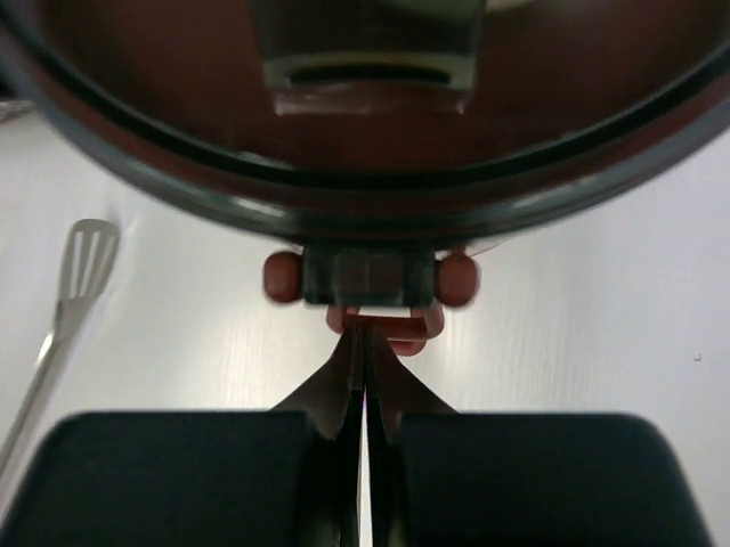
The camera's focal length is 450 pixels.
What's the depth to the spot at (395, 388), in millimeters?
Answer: roughly 92 millimeters
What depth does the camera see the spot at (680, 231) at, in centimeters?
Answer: roughly 28.7 centimeters
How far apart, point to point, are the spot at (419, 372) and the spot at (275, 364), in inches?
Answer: roughly 3.8 inches
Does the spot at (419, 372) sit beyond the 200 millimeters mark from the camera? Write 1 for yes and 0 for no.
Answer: 1
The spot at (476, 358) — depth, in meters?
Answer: roughly 0.295 meters
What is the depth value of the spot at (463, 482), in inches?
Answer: roughly 1.2 inches
